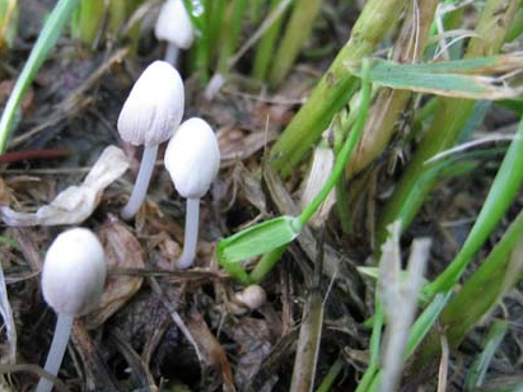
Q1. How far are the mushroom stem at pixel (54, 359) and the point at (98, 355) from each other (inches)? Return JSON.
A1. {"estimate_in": 0.5}

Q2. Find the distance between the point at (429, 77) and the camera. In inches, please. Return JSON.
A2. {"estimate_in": 7.9}

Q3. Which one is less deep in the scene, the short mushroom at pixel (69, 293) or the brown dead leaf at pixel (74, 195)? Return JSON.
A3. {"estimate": "short mushroom"}

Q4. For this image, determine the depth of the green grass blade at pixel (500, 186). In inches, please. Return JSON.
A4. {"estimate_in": 7.5}

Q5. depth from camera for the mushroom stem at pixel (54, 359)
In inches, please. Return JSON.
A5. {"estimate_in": 8.0}

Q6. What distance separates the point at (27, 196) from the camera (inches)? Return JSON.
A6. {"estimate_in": 9.3}

